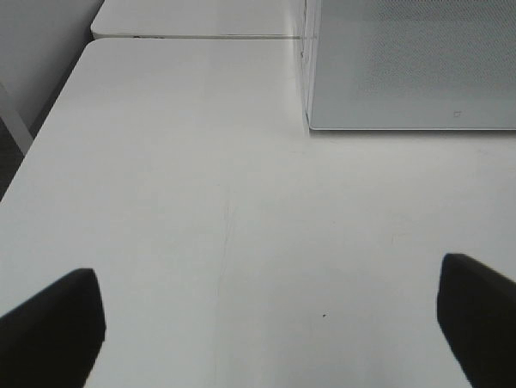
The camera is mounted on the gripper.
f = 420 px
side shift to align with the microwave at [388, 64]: right: 12.5 centimeters
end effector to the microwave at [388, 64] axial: 35.7 centimeters
